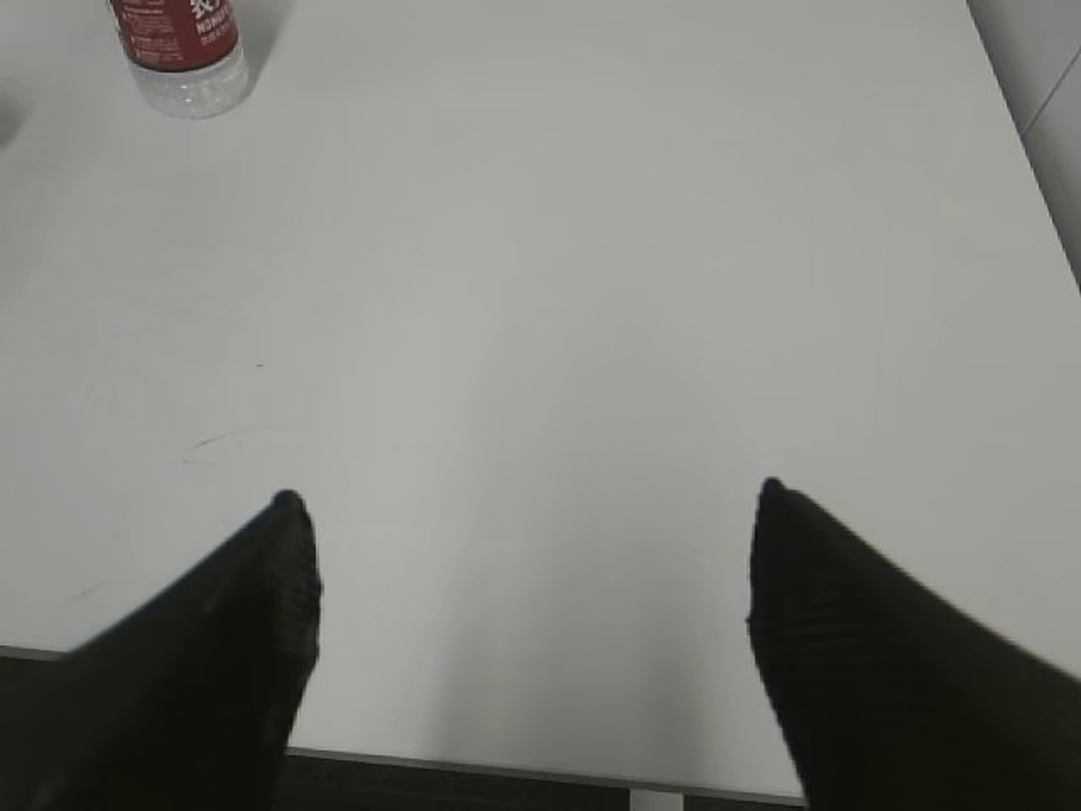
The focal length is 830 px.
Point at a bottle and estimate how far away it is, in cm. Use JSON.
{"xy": [181, 43], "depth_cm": 45.7}
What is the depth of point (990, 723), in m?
0.067
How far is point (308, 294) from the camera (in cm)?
41.9
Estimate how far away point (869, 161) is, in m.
0.511
